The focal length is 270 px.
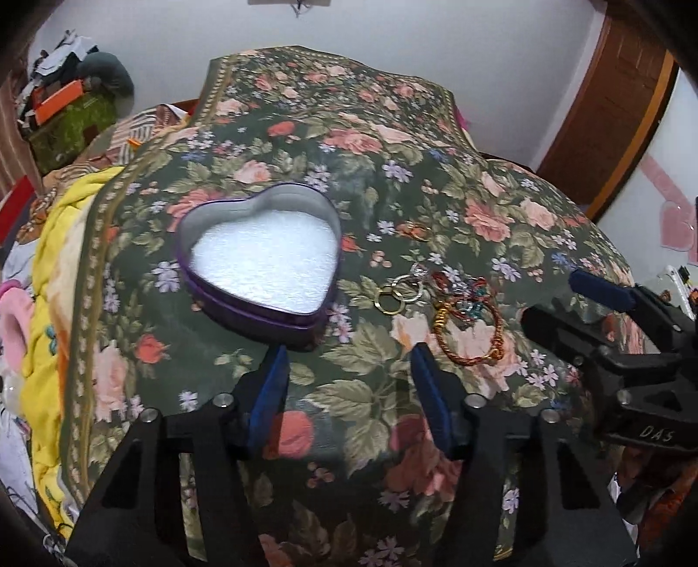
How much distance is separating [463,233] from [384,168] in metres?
0.093

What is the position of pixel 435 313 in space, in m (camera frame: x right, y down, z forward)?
(0.056, 0.021, 0.171)

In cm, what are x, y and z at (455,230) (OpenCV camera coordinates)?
(9.6, -4.6, 23.0)

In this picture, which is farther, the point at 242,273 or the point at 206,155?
the point at 206,155

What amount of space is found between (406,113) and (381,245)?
1.933ft

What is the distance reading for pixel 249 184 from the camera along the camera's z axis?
205 millimetres

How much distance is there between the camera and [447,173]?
0.835ft

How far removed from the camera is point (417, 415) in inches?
4.91

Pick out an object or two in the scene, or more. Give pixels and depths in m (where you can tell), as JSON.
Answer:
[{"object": "floral bedspread", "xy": [375, 144], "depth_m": 0.250}, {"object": "gold ring", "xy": [391, 301]}, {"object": "silver ring", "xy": [408, 288]}, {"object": "red-and-gold woven bracelet", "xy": [469, 332]}, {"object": "heart-shaped tin", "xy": [260, 266], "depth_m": 0.138}]

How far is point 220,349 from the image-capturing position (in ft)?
0.403

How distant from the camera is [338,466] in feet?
0.335

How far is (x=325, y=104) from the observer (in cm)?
48.7

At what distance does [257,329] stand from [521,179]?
0.338 m

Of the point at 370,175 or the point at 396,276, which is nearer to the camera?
the point at 396,276

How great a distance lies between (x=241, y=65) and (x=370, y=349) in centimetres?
68.5

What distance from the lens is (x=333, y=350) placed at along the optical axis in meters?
0.143

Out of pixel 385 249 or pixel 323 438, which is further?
pixel 385 249

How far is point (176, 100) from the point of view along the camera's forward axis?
1.011m
